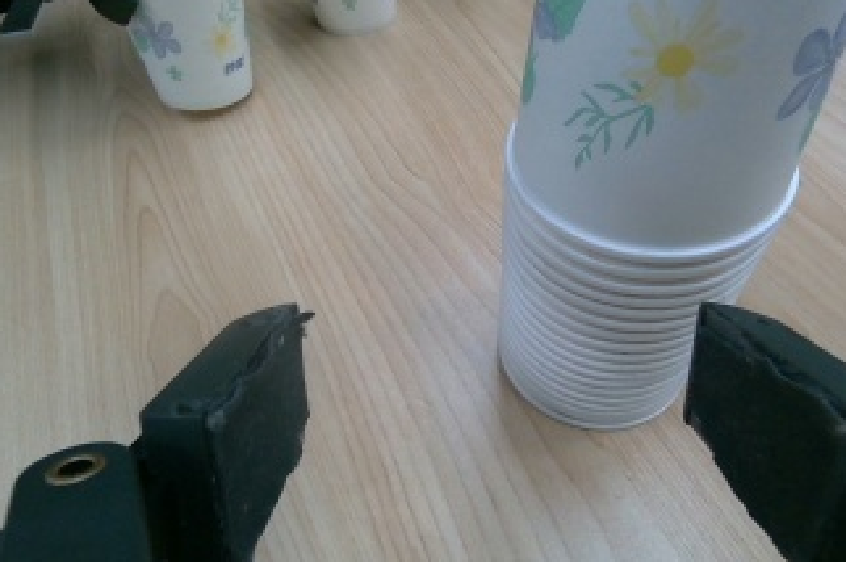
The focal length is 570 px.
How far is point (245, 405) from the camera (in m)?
0.072
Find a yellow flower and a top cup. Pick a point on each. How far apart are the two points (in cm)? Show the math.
Yellow flower: at (687, 48), depth ≈ 9.5 cm
Top cup: at (673, 82), depth ≈ 10.0 cm
Offset across the image ≈ 0.4 cm
Depth offset = 10.0 - 9.5 = 0.5 cm
Total distance = √(offset across the image² + depth offset²) = √(0.4² + 0.5²) = 0.6 cm
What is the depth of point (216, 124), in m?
0.318
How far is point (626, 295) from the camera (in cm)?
14.0
